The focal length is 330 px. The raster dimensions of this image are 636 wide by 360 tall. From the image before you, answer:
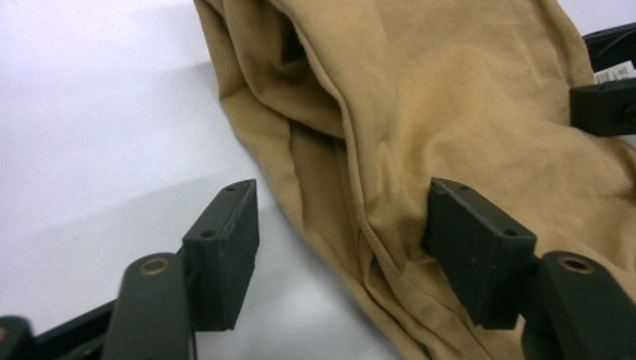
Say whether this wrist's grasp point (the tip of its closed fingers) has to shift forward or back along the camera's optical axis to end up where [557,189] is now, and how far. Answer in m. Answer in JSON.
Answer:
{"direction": "forward", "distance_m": 0.021}

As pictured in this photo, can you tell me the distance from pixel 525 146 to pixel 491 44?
0.213 ft

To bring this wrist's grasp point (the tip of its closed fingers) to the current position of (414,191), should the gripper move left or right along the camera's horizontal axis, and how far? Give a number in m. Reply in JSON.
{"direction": "right", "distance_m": 0.020}

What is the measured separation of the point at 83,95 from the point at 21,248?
55 mm

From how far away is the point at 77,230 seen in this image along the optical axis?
0.335ft

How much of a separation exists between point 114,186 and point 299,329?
0.080 m

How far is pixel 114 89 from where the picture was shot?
0.122m

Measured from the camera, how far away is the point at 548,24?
0.556 feet

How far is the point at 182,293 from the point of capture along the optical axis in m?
0.057

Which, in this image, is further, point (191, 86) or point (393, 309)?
point (191, 86)

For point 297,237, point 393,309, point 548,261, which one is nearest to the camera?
point 548,261

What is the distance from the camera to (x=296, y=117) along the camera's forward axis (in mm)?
104

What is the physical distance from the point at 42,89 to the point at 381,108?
0.118 metres

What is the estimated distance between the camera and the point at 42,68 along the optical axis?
0.382ft

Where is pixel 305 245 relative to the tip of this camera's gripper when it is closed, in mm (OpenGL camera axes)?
(-14, -17, -7)

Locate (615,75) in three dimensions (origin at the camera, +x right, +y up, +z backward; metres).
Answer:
(0.165, 0.058, -0.179)

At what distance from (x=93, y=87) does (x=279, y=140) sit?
2.90 inches

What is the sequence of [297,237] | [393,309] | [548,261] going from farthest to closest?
[297,237], [393,309], [548,261]

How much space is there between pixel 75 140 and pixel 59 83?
2.4cm

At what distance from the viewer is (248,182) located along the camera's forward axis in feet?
0.310

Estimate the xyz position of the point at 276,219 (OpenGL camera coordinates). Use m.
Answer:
(-0.015, -0.014, -0.116)

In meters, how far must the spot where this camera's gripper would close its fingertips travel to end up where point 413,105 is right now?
0.049

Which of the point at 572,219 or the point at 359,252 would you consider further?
the point at 572,219

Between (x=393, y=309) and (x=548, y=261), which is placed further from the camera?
(x=393, y=309)

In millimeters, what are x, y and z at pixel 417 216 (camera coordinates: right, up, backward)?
(29, -11, -95)

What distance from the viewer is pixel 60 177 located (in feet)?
0.348

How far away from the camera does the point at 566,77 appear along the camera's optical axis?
170mm
